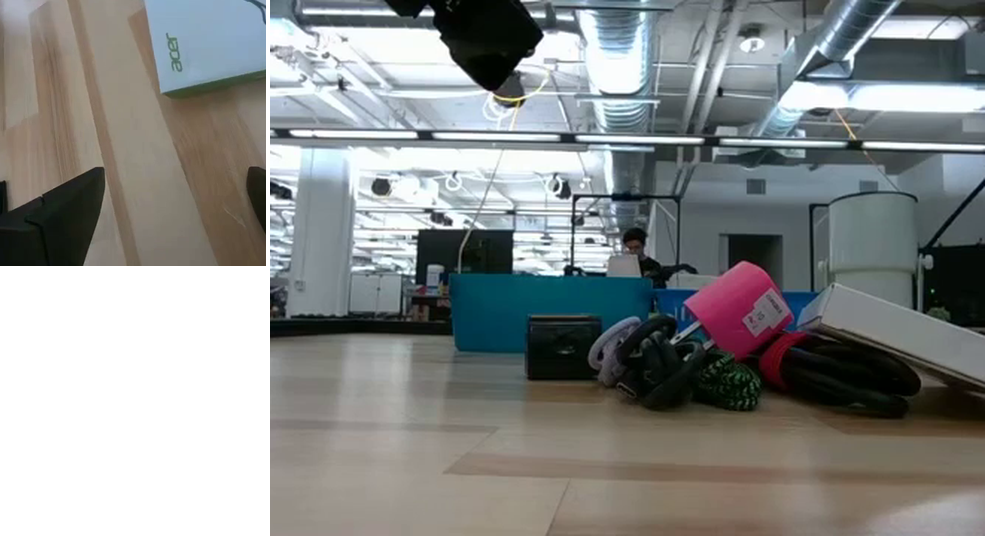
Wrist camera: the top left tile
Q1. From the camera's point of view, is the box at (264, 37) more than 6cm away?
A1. yep

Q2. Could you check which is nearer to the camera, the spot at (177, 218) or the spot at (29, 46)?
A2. the spot at (177, 218)

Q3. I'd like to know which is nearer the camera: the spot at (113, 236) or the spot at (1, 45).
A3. the spot at (113, 236)

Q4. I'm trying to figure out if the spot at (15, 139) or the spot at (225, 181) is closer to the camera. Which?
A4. the spot at (225, 181)

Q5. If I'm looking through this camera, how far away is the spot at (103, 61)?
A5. approximately 17.1cm

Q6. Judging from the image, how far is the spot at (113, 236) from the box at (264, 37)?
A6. approximately 12.3cm

